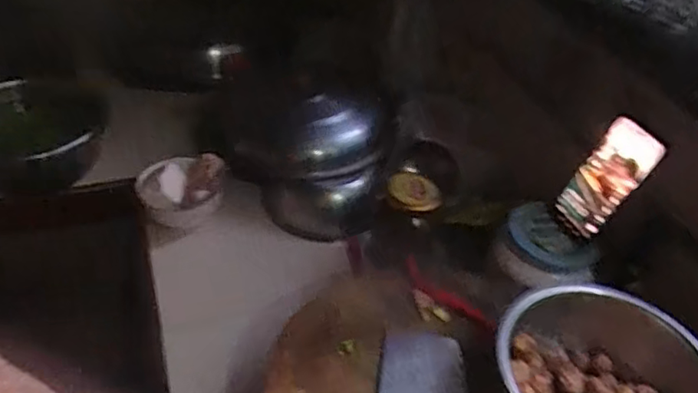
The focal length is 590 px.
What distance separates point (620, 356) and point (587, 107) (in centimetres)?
43.5

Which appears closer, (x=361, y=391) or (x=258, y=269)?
(x=361, y=391)

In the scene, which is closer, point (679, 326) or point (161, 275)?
point (679, 326)

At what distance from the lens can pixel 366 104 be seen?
1.009m

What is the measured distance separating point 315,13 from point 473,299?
0.599 metres

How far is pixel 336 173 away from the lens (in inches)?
37.94

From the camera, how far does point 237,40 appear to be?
1.150 m

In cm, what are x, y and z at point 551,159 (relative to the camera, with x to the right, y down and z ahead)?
(36.0, -6.6, 105.5)

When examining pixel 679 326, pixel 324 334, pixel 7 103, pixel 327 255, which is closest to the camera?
pixel 679 326

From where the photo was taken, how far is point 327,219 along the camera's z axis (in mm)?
967

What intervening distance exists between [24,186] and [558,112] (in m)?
0.955

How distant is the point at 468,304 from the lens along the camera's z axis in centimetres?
73.5

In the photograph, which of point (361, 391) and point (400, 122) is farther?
point (400, 122)

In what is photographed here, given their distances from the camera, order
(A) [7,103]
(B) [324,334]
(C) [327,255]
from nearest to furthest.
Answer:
(B) [324,334] < (C) [327,255] < (A) [7,103]

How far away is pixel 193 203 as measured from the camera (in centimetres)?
92.4

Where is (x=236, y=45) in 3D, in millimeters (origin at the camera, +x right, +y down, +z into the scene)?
(-221, -297, 1170)

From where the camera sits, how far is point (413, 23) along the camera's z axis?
3.183 ft

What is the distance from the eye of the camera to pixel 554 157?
1.054 meters

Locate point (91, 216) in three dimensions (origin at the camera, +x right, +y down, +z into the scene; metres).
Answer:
(-0.458, 0.035, 1.058)

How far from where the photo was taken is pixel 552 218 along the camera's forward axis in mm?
770

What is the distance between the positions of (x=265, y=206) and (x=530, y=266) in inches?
17.01

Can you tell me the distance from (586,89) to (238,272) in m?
0.651

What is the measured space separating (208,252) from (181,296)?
88mm
